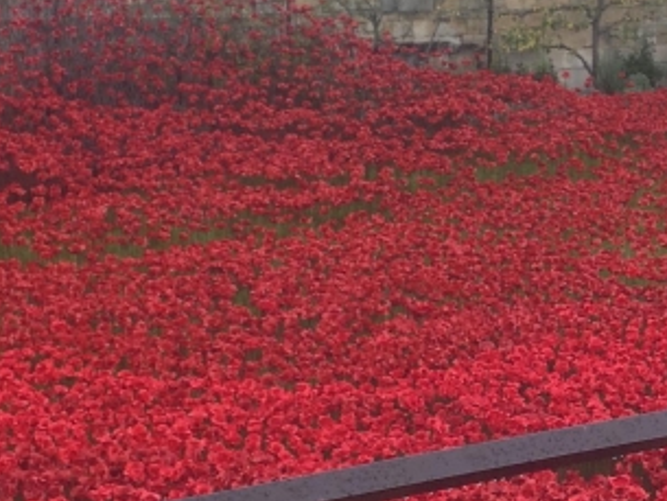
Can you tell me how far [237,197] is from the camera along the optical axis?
10599 mm

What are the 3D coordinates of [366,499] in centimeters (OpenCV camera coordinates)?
(4, 30, 211)

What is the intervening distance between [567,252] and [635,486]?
405 cm

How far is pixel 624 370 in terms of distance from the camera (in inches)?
278

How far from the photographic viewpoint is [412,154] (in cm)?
1206

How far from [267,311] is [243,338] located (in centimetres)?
53

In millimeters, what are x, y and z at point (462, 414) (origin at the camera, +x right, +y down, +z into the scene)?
(491, 620, 6651)

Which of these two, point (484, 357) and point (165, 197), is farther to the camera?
point (165, 197)

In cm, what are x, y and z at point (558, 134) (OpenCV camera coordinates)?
(165, -85, 1268)

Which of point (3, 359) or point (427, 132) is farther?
point (427, 132)

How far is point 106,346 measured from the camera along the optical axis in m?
7.63

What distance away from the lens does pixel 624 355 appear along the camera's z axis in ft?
24.2

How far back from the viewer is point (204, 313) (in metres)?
8.11

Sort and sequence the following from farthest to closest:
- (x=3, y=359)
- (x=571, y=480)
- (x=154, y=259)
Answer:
(x=154, y=259)
(x=3, y=359)
(x=571, y=480)

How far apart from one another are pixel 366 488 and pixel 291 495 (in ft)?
0.31

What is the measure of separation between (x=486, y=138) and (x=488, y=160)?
384mm

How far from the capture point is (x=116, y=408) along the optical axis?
675 cm

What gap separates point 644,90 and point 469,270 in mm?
7421

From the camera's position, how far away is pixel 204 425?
653 centimetres

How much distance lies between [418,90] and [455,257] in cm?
461

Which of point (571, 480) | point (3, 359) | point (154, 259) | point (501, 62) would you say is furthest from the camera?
point (501, 62)

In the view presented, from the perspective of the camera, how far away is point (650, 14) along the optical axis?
16.5 metres

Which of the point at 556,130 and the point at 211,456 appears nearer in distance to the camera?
the point at 211,456
